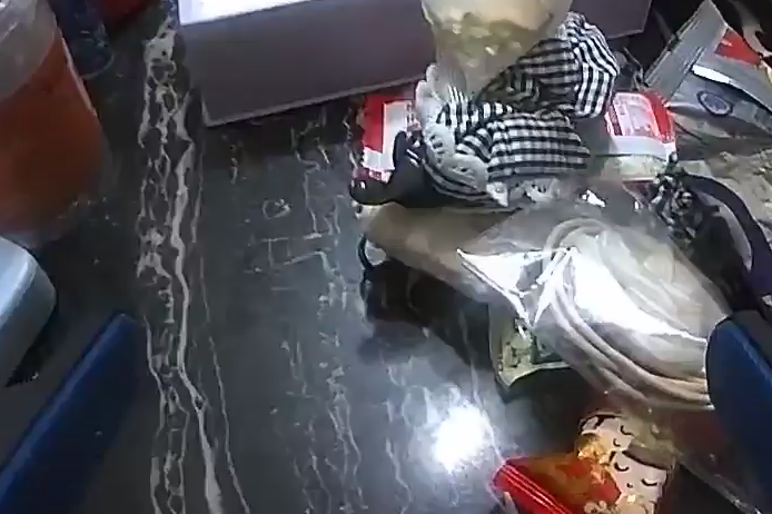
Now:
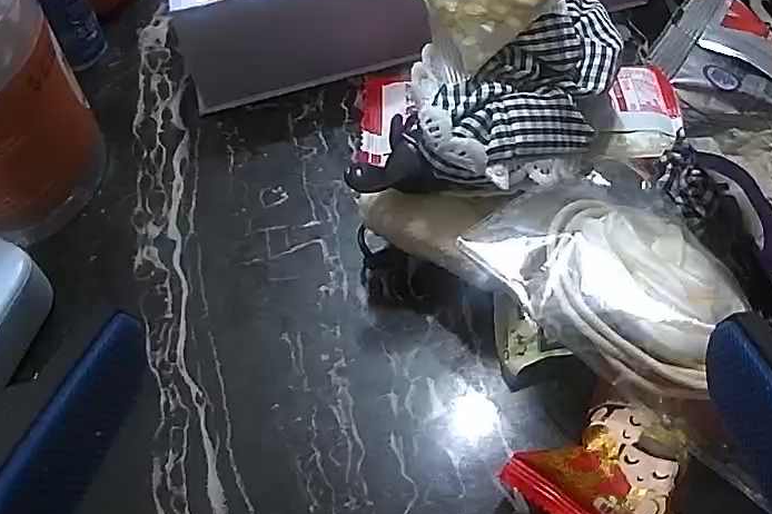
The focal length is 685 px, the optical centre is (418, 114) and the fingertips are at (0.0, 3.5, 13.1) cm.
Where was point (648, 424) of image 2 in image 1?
[638, 433]
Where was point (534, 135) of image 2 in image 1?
[533, 154]
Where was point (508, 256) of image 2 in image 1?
[506, 269]
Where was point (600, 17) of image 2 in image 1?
[597, 43]
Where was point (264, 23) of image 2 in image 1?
[270, 40]
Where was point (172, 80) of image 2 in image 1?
[178, 92]
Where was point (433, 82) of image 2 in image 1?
[436, 101]
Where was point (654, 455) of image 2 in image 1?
[644, 463]
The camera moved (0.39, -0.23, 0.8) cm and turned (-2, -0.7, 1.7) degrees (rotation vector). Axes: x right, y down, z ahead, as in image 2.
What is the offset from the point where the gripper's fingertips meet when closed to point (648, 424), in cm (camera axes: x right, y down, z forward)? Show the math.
In image 1: (638, 433)
Lens distortion: significant, but it mostly cancels in the depth
Without the rotation = (638, 433) rotated by (2, 0.7, -1.7) degrees = (653, 399)
Disparity in y = 399 − 424 = -25 px
Pixels from centre = 399 − 114 = 285 px
Depth = (focal length × move down − pixels from centre × move ahead) ÷ disparity = (685 × (-0.23) − 285 × 0.8) ÷ (-25) = (-157.55 − 228) ÷ (-25) = -385.55 ÷ (-25) = 15.4 cm
Right of the camera ≈ 5.8 cm
Down from the camera ≈ 7.9 cm
From the fingertips = (right, down, depth) − fingertips = (5.8, 7.9, 15.4) − (0.0, 3.5, 13.1) = (5.8, 4.4, 2.3) cm
Between the fingers? no
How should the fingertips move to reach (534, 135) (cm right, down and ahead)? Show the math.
In image 1: (533, 154)
Lens distortion: small
Without the rotation = (533, 154) rotated by (2, 0.7, -1.7) degrees = (542, 127)
Disparity in x = 542 − 534 = 8 px, too small to triangulate
Depth ≈ 20.7 cm
Right of the camera = (x − centre x) × depth ÷ focal length = (534 − 418) × 20.7 ÷ 685 = 3.5 cm
Down from the camera = (y − centre y) × depth ÷ focal length = (135 − 114) × 20.7 ÷ 685 = 0.6 cm
From the fingertips = (right, down, depth) − fingertips = (3.5, 0.6, 20.7) − (0.0, 3.5, 13.1) = (3.5, -2.9, 7.6) cm
Between the fingers? no
